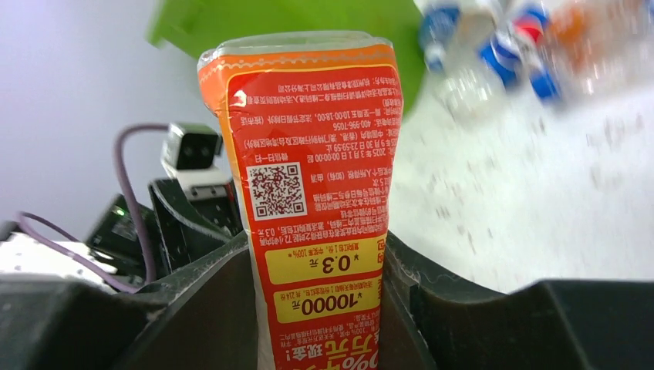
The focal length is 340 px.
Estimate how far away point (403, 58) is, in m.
0.54
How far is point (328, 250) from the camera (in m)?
0.09
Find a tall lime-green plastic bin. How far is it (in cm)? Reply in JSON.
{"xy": [196, 23], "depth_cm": 47.5}
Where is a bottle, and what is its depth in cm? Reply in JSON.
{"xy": [482, 72], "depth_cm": 39.6}
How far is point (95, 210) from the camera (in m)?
0.66
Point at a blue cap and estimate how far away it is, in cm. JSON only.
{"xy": [544, 82], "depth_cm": 32.4}
